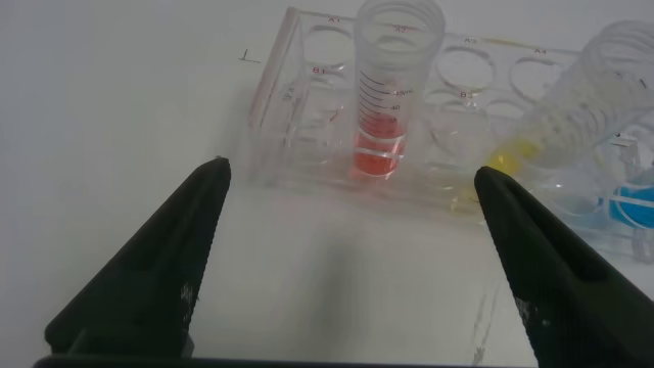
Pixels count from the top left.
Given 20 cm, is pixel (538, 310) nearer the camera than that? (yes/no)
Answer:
Yes
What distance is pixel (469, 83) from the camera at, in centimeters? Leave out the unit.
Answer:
24.6
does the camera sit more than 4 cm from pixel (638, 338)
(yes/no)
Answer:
Yes
